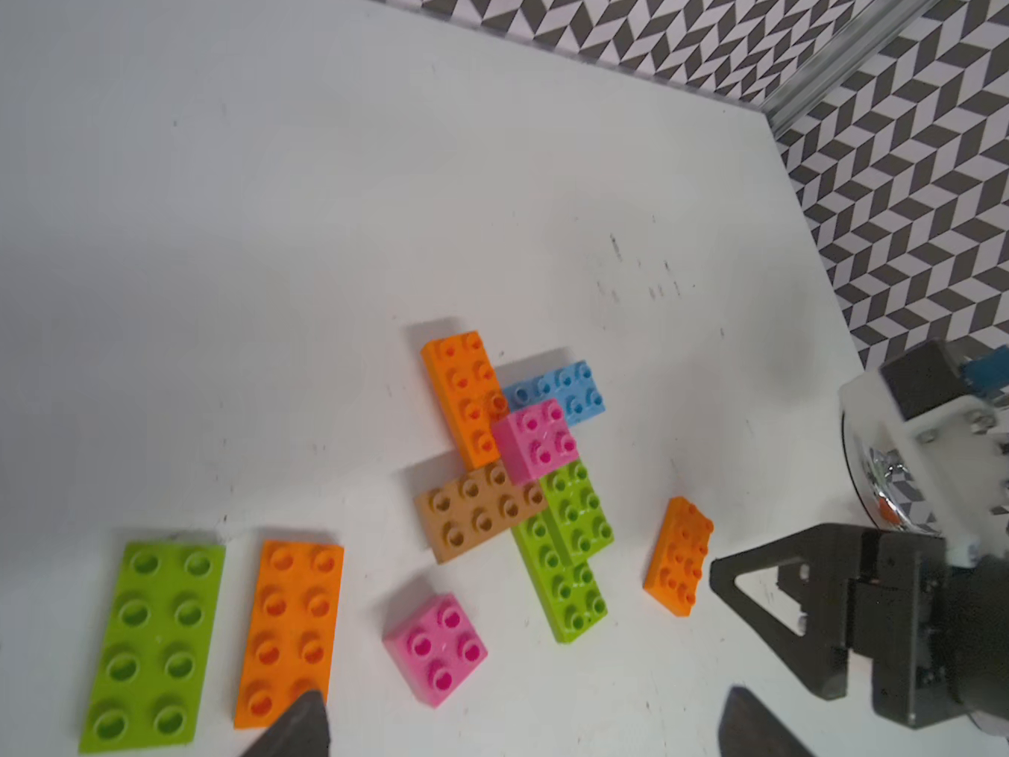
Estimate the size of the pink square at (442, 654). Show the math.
True span: about 3.4 cm
Endpoints: (411, 616), (463, 681)
Apparent span = sqrt((463 - 411)^2 + (681 - 616)^2) = 83 px
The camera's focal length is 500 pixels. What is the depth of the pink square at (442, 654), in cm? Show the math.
Distance = focal length * true span / apparent span = 500 * 3.4 / 83 = 20.5 cm
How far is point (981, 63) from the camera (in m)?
0.473
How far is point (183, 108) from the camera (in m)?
0.240
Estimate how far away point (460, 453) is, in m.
0.252
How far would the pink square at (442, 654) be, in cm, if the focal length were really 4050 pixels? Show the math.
Distance = focal length * true span / apparent span = 4050 * 3.4 / 83 = 165.9 cm
